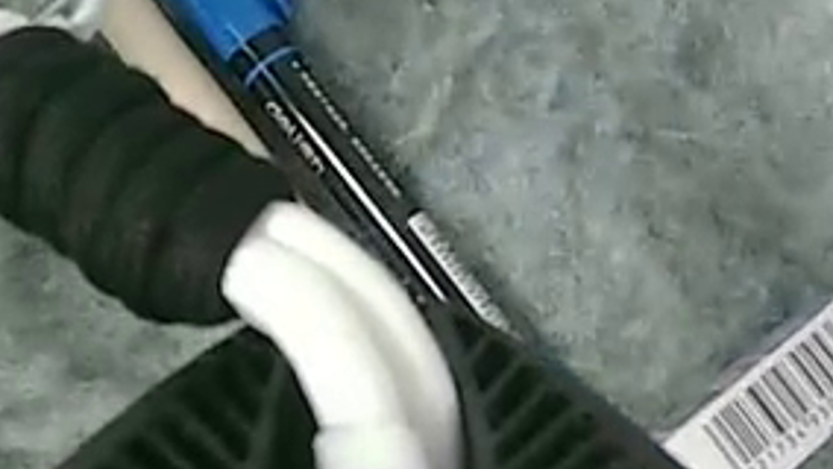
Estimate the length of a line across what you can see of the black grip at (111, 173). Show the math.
Physical span ≈ 1.7 cm
Edges: (56, 253), (166, 97)
Span in the image = √((166 - 56)² + (253 - 97)²) = 191 px
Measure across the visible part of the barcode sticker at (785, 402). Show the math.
Physical span ≈ 1.5 cm
Edges: (751, 364), (821, 443)
Span in the image = √((821 - 751)² + (443 - 364)²) = 106 px
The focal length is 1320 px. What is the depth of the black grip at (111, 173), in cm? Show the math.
Depth = focal length · physical span / span in the image = 1320 · 1.7 / 191 = 11.7 cm
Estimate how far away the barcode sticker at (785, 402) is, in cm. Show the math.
Depth = focal length · physical span / span in the image = 1320 · 1.5 / 106 = 18.7 cm
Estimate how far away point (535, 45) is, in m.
0.232
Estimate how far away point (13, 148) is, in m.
0.118
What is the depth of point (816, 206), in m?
0.225
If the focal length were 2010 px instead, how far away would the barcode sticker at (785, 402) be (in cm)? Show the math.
Depth = focal length · physical span / span in the image = 2010 · 1.5 / 106 = 28.4 cm
